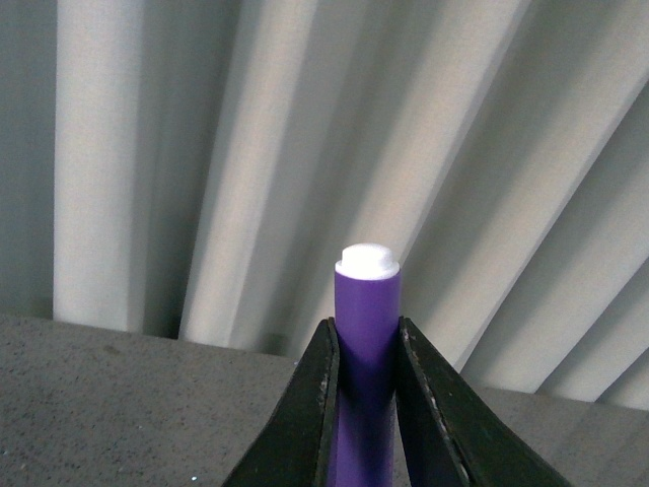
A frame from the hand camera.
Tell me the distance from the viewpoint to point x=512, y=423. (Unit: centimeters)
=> 46.8 centimeters
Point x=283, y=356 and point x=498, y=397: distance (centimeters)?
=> 27.4 centimeters
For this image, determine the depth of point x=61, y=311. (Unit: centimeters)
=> 38.4 centimeters
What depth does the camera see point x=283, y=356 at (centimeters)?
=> 47.0 centimeters
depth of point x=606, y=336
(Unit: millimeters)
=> 502 millimeters
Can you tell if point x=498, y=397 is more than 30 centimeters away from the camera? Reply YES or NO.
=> YES
